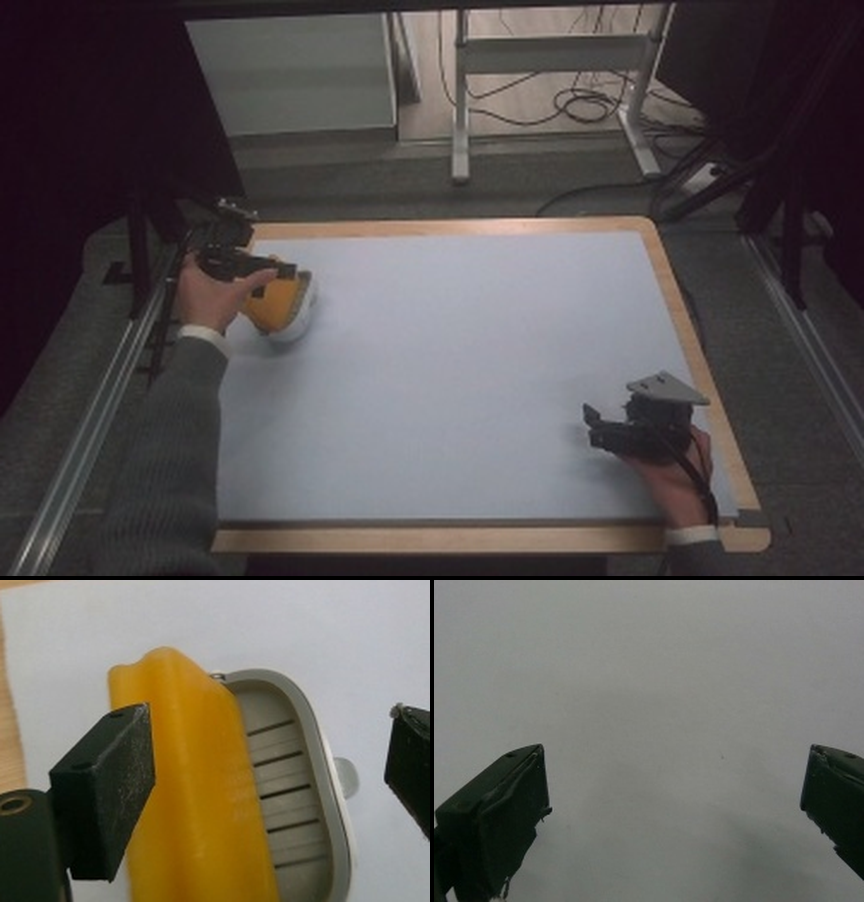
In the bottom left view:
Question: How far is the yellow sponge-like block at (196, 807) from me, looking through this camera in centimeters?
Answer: 12.5 cm

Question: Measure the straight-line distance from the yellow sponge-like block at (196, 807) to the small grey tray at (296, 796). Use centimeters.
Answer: 6.8 cm

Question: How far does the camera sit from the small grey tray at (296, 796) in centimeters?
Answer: 17.6 cm

